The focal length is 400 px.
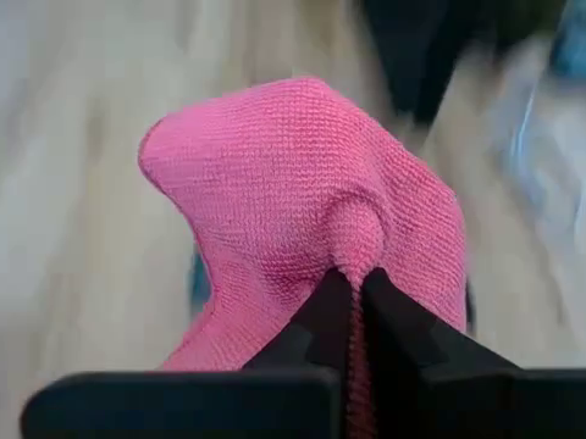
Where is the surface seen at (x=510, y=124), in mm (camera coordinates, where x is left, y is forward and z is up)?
(-220, 385, 95)

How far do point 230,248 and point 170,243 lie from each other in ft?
0.451

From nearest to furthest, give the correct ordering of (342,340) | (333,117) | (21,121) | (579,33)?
1. (342,340)
2. (333,117)
3. (21,121)
4. (579,33)

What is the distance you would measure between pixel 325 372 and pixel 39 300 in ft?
0.710

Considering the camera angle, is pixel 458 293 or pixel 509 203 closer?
pixel 458 293

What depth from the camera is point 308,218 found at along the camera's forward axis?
10.2 cm

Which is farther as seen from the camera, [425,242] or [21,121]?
[21,121]

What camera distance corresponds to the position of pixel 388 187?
10.6 cm

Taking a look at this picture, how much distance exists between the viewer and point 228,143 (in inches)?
4.18

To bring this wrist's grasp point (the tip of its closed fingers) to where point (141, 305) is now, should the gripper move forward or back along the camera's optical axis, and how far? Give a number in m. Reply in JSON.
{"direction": "forward", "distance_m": 0.109}

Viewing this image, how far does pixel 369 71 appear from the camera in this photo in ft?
1.202

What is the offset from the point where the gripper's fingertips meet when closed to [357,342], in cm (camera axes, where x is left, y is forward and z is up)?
(0.3, -1.9, -0.9)

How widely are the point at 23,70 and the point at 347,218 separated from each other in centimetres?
27.6

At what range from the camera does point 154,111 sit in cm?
28.2

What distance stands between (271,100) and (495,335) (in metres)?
0.238

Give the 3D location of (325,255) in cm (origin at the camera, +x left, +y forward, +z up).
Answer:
(-0.8, 10.2, -0.9)

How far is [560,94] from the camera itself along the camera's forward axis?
440mm

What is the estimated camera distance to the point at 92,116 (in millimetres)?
267

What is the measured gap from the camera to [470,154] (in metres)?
0.347

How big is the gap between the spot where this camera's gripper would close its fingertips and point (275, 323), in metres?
0.024

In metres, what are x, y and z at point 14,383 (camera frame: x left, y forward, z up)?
(0.126, 0.187, -0.075)

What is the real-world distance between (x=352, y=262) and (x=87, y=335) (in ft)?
0.543

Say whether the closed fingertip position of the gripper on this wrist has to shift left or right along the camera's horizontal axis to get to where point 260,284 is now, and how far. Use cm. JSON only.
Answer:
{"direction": "left", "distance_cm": 2.6}

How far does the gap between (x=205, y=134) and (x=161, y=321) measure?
0.460 feet

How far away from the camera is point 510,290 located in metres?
0.284

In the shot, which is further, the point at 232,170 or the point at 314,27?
the point at 314,27

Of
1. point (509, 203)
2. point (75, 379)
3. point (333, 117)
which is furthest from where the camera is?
point (509, 203)
